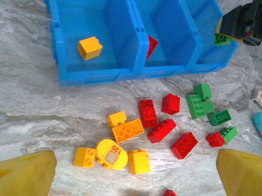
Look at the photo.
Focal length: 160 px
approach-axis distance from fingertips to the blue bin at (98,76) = 23 cm
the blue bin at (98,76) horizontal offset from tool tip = left 7 cm
